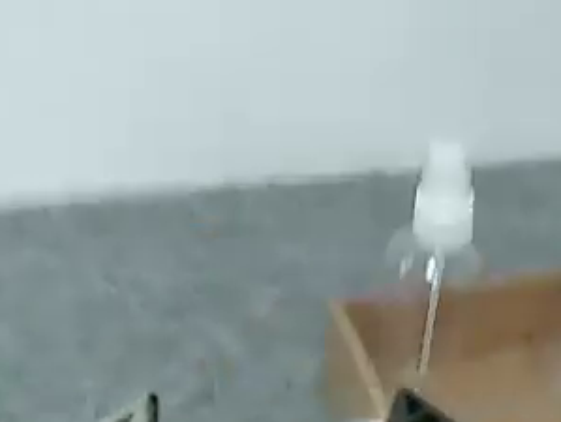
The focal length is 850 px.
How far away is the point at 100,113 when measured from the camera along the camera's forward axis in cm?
49.3

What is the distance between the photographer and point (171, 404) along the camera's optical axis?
0.384 meters

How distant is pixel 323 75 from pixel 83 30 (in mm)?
144

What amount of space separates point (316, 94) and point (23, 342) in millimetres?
231

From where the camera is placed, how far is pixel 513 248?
50.0 cm

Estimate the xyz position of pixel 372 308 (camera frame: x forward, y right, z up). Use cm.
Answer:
(38.1, 4.1, -4.4)

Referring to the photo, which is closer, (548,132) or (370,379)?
(370,379)

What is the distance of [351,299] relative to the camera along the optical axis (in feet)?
1.243

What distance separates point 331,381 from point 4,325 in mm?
167

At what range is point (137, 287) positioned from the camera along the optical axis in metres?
0.450

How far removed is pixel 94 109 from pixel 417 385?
0.789ft

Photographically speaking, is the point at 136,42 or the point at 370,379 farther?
the point at 136,42

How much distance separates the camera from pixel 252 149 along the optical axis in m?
0.533

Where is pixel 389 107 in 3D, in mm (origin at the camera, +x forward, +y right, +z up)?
(543, 68, 65)

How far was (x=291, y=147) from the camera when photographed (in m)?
0.540

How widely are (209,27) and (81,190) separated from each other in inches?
4.98

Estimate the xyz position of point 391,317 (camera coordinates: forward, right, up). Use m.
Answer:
(0.385, 0.050, -0.049)

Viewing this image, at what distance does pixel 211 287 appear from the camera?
0.454m

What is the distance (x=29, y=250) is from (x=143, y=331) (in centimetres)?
9.4

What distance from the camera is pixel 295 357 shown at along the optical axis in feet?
1.360
